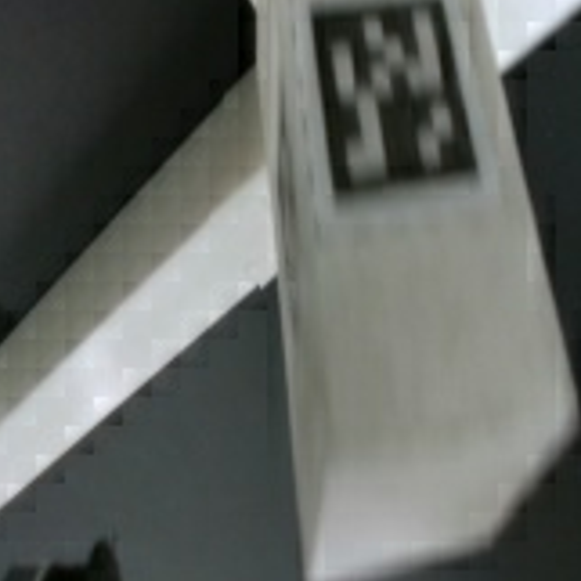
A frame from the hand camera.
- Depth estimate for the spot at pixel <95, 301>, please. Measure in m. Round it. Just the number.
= 0.20
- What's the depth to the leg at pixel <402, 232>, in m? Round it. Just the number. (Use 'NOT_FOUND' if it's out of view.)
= 0.07
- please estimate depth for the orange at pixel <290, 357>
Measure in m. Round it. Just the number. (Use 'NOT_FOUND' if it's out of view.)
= NOT_FOUND
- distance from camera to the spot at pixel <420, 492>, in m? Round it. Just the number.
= 0.07
